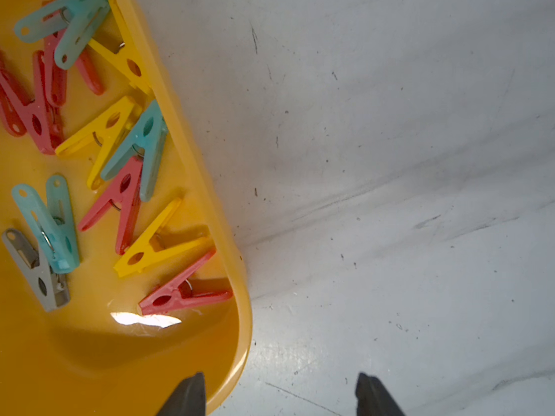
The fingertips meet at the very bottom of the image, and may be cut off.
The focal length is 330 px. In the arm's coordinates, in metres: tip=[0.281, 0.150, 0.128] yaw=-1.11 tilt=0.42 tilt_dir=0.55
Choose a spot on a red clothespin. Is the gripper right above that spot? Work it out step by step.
Red clothespin: pixel (174, 297)
Spot straight below the gripper: (293, 282)
Error right in the picture ≈ -0.072 m
Error up in the picture ≈ -0.007 m
Picture right, in the arm's axes = (cos(yaw), sin(yaw)) = (cos(-1.11), sin(-1.11)) = (0.445, -0.896)
Picture up, in the arm's axes = (-sin(yaw), cos(yaw)) = (0.896, 0.445)
Move = error right · picture right + error up · picture up = -0.072 · (0.445, -0.896) + (-0.007) · (0.896, 0.445) = (-0.038, 0.061) m
Target = tip + move = (0.281, 0.150) + (-0.038, 0.061) = (0.243, 0.211) m
Length of the move = √((-0.038)² + 0.061²) = 0.072 m
Lined up (within 0.02 m)? 0.072 ≥ 0.02, so no
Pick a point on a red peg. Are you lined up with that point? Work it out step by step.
Red peg: pixel (45, 129)
Spot straight below the gripper: (293, 282)
Error right in the picture ≈ -0.147 m
Error up in the picture ≈ 0.088 m
Picture right, in the arm's axes = (cos(yaw), sin(yaw)) = (cos(-1.11), sin(-1.11)) = (0.445, -0.896)
Picture up, in the arm's axes = (-sin(yaw), cos(yaw)) = (0.896, 0.445)
Move = error right · picture right + error up · picture up = -0.147 · (0.445, -0.896) + 0.088 · (0.896, 0.445) = (0.013, 0.171) m
Target = tip + move = (0.281, 0.150) + (0.013, 0.171) = (0.294, 0.321) m
Length of the move = √(0.013² + 0.171²) = 0.171 m
Lined up (within 0.02 m)? 0.171 ≥ 0.02, so no
